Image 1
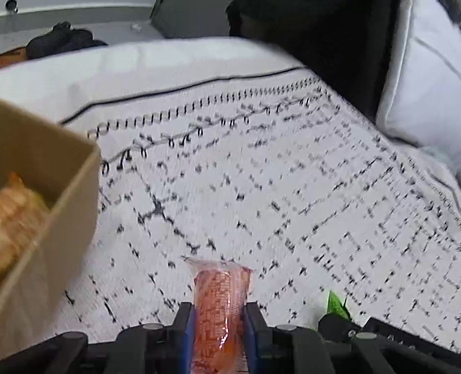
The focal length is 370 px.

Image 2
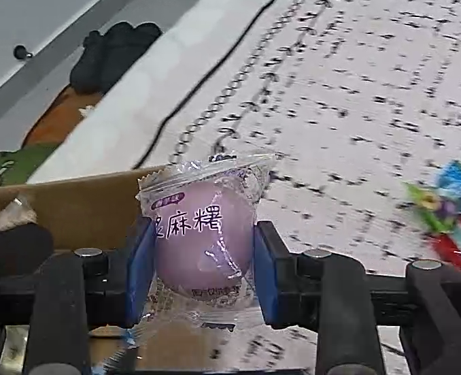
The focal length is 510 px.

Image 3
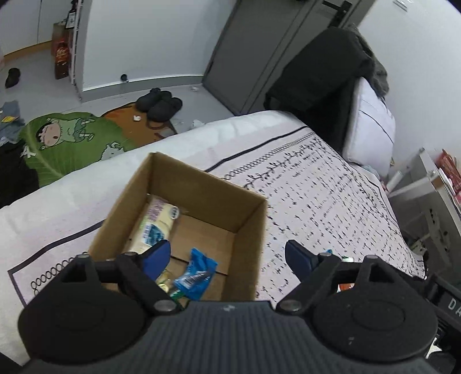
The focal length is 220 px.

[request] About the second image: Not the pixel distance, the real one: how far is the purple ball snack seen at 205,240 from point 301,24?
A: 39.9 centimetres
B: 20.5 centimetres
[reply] A
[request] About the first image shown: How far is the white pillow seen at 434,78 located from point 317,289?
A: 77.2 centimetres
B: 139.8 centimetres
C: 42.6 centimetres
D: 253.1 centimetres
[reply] C
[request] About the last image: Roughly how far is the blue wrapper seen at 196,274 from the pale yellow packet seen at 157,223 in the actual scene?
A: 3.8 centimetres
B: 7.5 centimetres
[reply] B
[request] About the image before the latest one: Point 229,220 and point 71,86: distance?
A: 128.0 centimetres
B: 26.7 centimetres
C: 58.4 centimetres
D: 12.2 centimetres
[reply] A
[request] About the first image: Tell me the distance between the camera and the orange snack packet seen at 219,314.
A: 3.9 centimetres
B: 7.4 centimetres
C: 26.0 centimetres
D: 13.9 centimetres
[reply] D
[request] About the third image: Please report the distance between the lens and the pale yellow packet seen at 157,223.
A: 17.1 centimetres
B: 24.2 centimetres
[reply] B
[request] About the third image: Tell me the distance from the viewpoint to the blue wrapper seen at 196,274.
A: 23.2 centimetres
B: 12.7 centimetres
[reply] A
